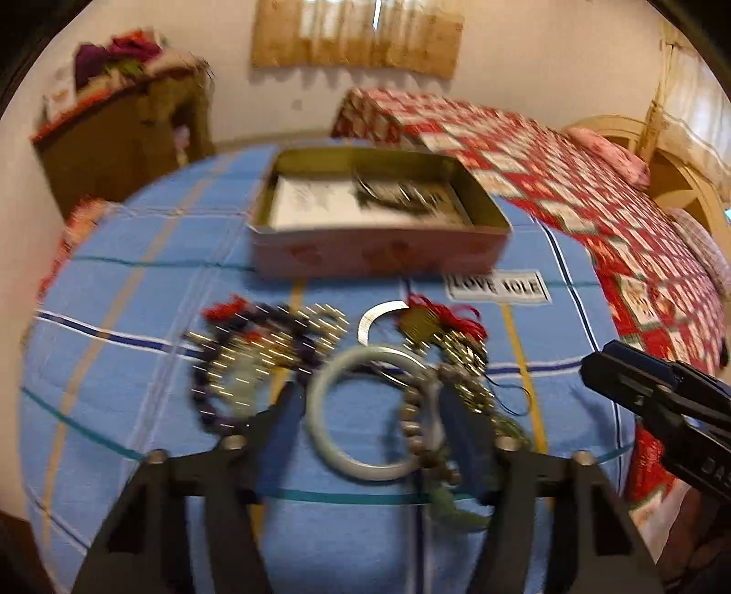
Q1. Camera-to-surface at (139,285) range, in centimetres? A rough figure will do. Number only.
A1. 18

Q2. What's the distance to the surface at (463,349) from the camera position, in centimetres? A rough figure will do. Number only.
A2. 17

Q3. Which is nearer to us in this shot, the surface at (465,508) or the surface at (203,228)?
A3. surface at (465,508)

Q4. Checking: how far is the surface at (307,432) from my camera right now, in centimetres? A rough figure will do. Number only.
A4. 14

Q5. Check whether the surface at (167,281) lies at a greater depth than the surface at (452,184). Return a boolean.
A5. false

Q6. How distant is the surface at (465,508) from the surface at (167,281), in centimetres? A rough figure will do. Number only.
A6. 26

